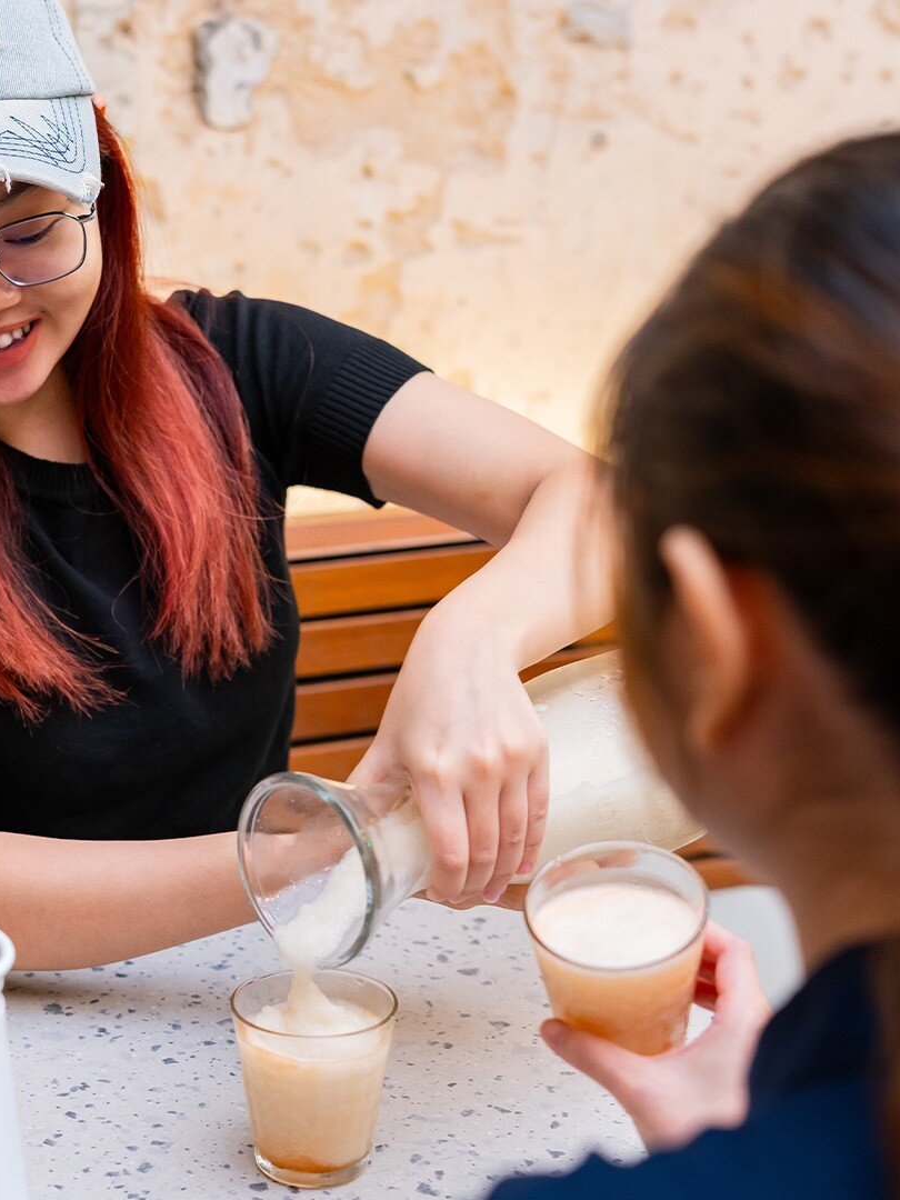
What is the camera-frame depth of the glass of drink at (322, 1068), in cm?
92.4
